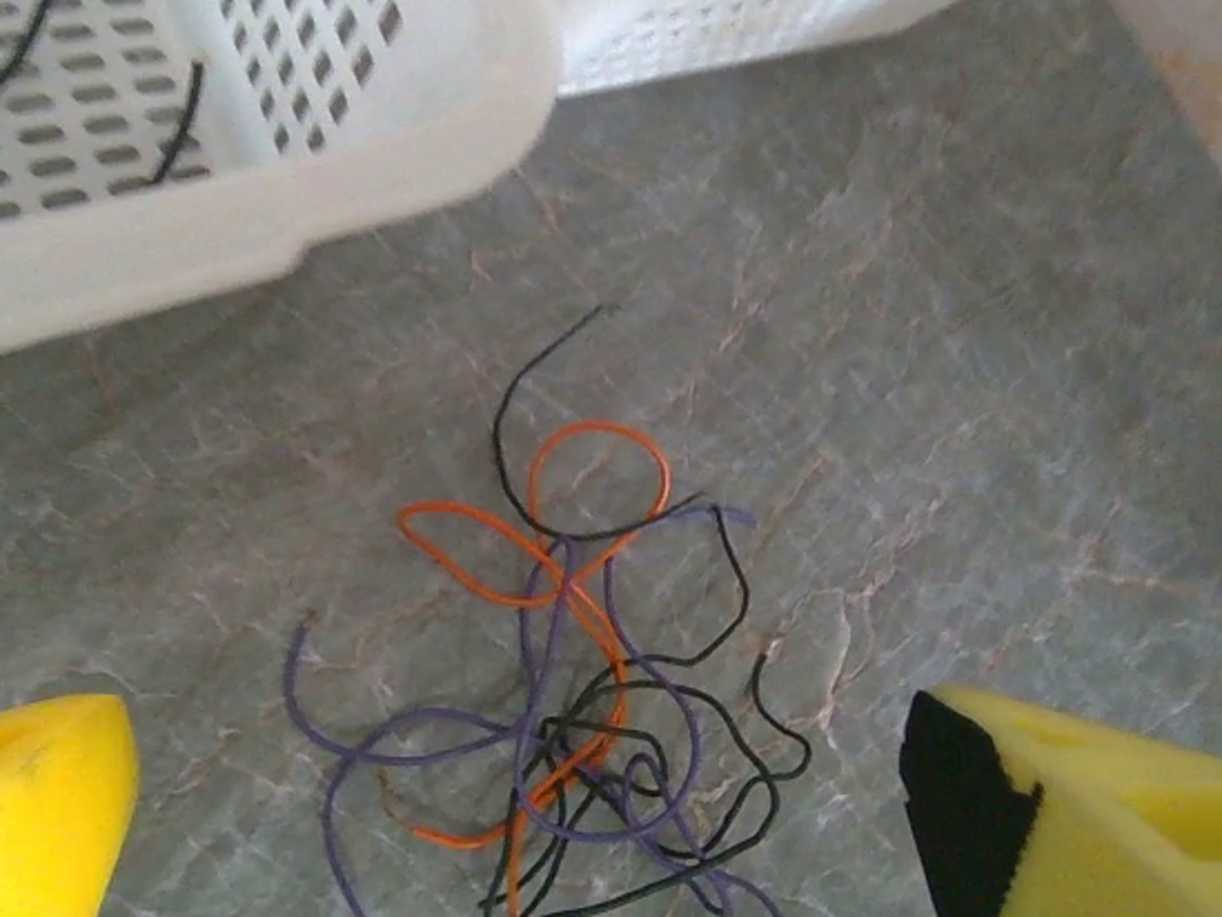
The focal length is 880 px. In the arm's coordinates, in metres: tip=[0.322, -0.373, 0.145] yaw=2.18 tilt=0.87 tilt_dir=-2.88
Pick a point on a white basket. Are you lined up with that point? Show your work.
White basket: at (363, 14)
Where the gripper would land if lowered vertically: (318, 733)
Gap right in the picture ≈ -0.013 m, ignoring height (the point only appears right of the landing spot because of the viewpoint)
Gap up in the picture ≈ 0.144 m
Picture right, in the arm's axes = (cos(yaw), sin(yaw)) = (cos(2.18), sin(2.18)) = (-0.572, 0.820)
Picture up, in the arm's axes = (-sin(yaw), cos(yaw)) = (-0.820, -0.572)
Move = gap right × picture right + gap up × picture up = -0.013 × (-0.572, 0.820) + 0.144 × (-0.820, -0.572) = (-0.111, -0.093) m
New position = tip + move = (0.322, -0.373) + (-0.111, -0.093) = (0.211, -0.466) m
Distance to move = √((-0.111)² + (-0.093)²) = 0.145 m
Lined up (within 0.02 m)? 0.145 ≥ 0.02, so no
